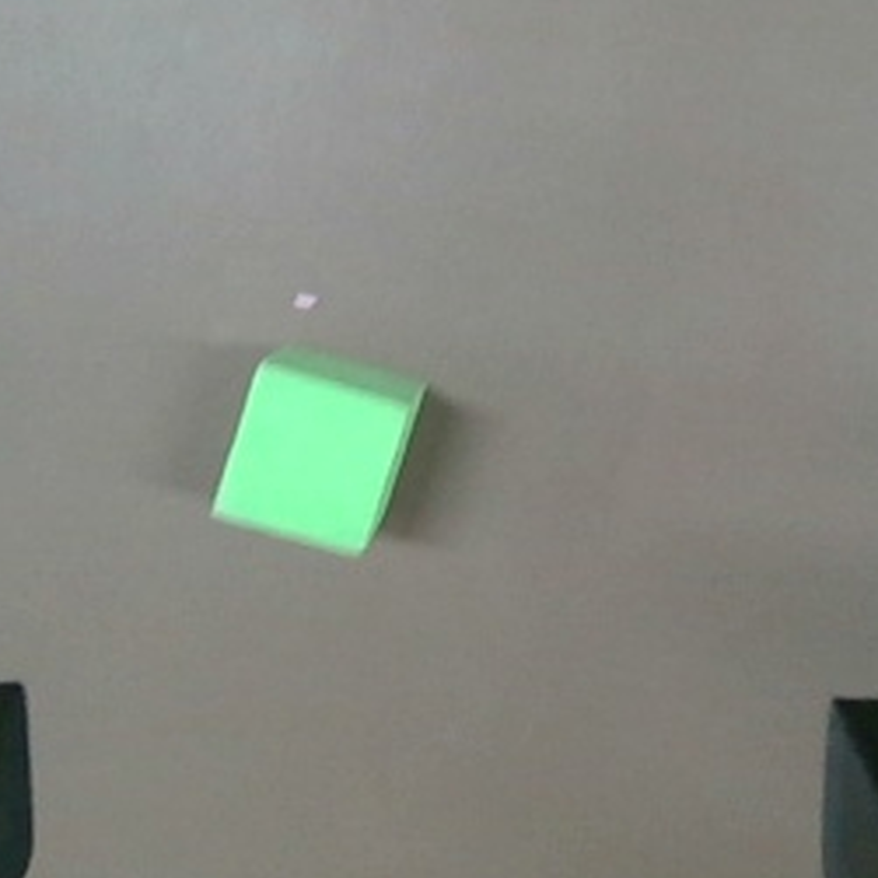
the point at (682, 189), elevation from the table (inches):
0.0
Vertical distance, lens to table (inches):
21.9
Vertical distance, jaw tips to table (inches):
15.6
